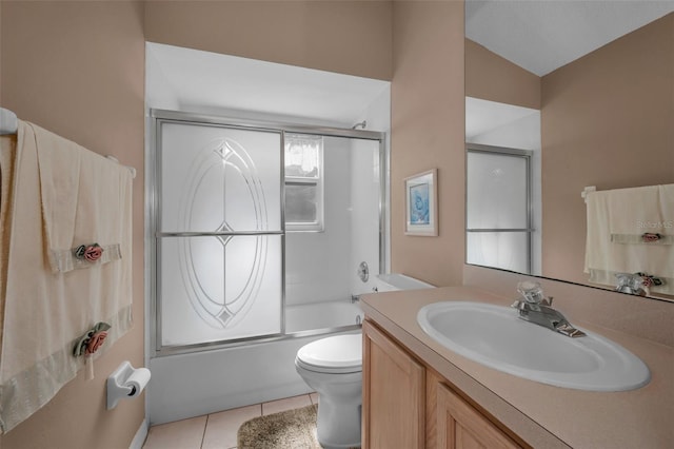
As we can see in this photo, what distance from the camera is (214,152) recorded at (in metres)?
1.93

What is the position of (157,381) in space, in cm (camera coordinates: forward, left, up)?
(176, 110, -96)

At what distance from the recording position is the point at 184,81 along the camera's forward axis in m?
2.04

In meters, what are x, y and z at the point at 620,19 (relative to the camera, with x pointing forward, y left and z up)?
(0.78, -0.77, 0.56)

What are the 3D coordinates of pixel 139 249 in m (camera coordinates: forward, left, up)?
(1.62, 1.11, -0.14)

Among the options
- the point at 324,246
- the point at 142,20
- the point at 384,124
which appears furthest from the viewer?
the point at 324,246

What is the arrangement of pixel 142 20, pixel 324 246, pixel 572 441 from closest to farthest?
pixel 572 441
pixel 142 20
pixel 324 246

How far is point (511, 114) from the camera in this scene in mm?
1129

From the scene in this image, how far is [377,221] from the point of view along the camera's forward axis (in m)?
2.33

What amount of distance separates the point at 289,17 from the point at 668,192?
2071mm

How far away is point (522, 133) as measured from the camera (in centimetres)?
107

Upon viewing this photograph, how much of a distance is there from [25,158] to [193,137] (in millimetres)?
1292

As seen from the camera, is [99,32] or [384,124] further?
[384,124]

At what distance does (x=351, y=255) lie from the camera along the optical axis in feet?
9.26

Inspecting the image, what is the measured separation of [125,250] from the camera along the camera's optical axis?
1226 mm

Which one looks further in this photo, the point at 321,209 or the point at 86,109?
the point at 321,209

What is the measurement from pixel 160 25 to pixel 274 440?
8.01ft

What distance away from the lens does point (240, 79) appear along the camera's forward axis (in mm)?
2035

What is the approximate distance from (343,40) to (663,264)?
2.04 meters

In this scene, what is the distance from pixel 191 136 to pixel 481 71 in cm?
172

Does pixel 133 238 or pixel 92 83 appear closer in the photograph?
pixel 92 83

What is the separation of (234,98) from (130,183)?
4.36 ft

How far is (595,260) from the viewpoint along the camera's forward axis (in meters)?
0.83
